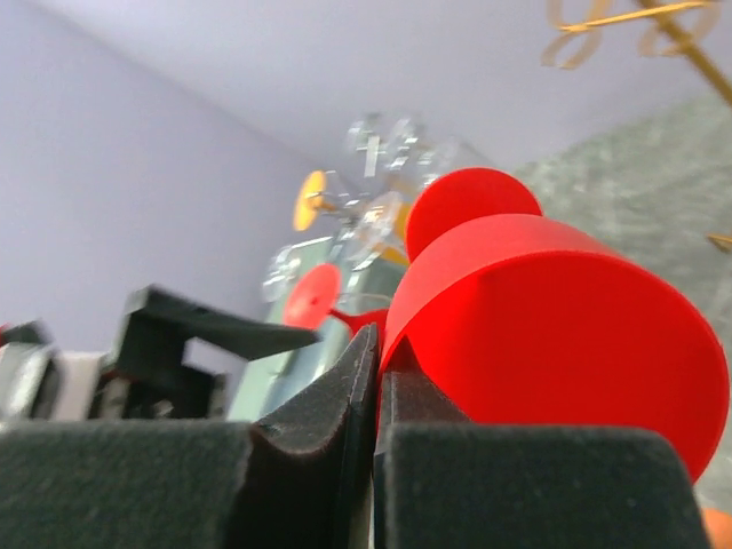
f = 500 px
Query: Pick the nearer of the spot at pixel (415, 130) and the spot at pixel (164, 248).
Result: spot at pixel (415, 130)
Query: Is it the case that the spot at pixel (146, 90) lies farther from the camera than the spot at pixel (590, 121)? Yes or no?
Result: yes
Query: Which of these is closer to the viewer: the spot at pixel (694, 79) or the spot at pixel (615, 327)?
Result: spot at pixel (615, 327)
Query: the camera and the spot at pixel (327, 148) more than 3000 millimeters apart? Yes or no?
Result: no
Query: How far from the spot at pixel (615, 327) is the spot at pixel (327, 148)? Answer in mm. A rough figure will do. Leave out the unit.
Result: 943
